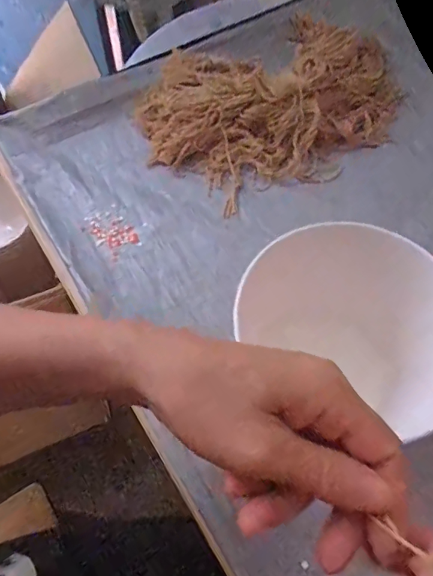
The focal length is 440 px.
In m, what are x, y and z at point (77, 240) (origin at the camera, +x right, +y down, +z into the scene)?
(-0.156, -0.053, 0.497)

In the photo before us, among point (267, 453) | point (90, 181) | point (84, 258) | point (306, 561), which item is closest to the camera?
point (267, 453)

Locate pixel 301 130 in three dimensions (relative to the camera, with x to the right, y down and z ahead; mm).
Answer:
(105, -194, 547)

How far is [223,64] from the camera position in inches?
22.77

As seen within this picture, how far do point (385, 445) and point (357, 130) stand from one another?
0.457 metres

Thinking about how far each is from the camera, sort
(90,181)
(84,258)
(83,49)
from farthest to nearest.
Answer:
(83,49) > (90,181) > (84,258)

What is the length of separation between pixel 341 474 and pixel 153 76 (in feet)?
1.909

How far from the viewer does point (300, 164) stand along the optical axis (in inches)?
21.28

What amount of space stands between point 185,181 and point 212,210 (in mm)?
54

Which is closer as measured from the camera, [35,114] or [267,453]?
[267,453]

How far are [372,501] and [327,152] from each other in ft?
1.445

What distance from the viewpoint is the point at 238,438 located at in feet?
0.628

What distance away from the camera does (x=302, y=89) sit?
21.65 inches

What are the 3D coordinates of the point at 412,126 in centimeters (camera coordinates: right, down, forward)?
(25.3, -20.9, 57.3)

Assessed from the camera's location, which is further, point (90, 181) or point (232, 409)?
point (90, 181)

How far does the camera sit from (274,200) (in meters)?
0.526

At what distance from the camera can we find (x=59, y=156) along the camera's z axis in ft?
1.814

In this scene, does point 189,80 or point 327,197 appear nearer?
point 327,197

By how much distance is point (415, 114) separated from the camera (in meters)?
0.582

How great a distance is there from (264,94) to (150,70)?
18.1cm

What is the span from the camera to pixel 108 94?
1.973 ft

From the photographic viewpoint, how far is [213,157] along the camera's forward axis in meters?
0.549

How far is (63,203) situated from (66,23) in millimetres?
571
